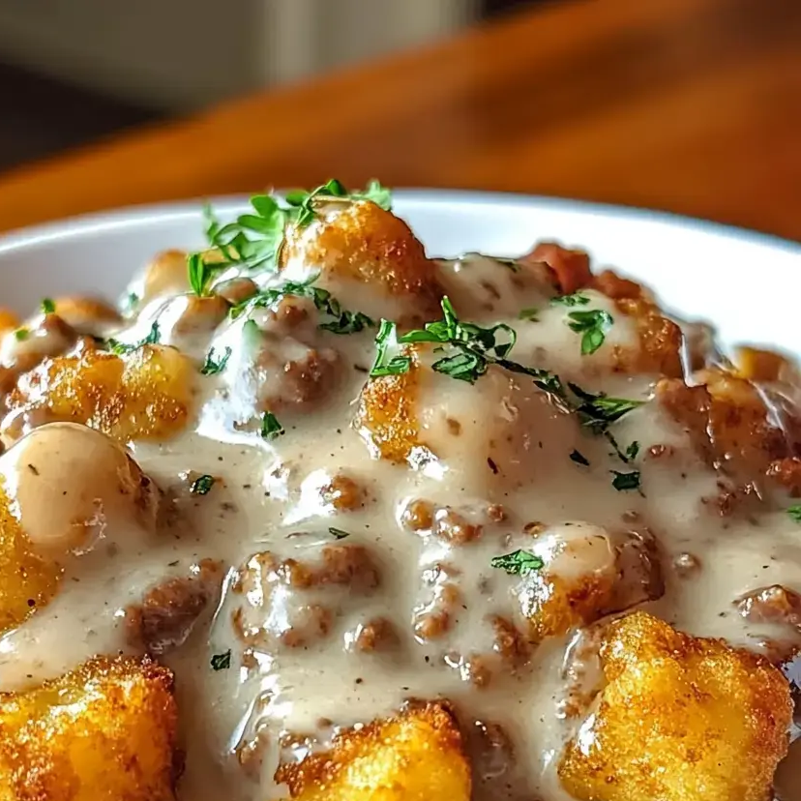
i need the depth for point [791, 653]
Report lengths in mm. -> 310 millimeters
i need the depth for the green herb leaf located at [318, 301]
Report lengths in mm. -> 338 millimeters
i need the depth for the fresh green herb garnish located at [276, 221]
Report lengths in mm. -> 366 millimeters
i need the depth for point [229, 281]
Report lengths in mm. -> 355 millimeters
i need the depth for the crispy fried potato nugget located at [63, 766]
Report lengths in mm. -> 291 millimeters
